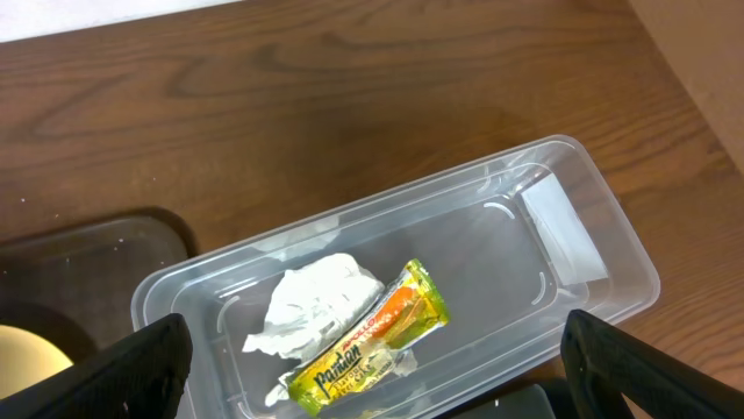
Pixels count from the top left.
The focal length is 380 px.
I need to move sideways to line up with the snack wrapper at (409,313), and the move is 30 millimetres to the right.
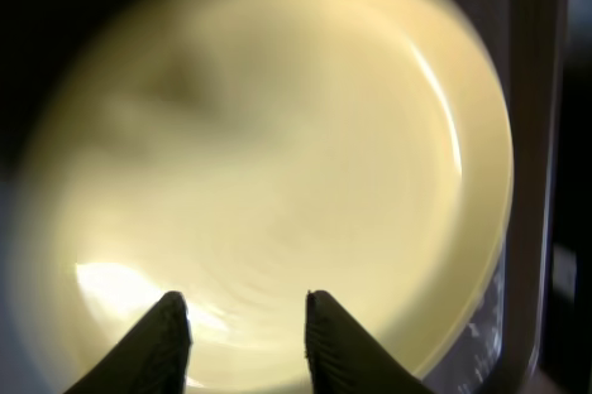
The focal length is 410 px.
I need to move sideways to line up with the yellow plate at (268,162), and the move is 11 millimetres to the right.
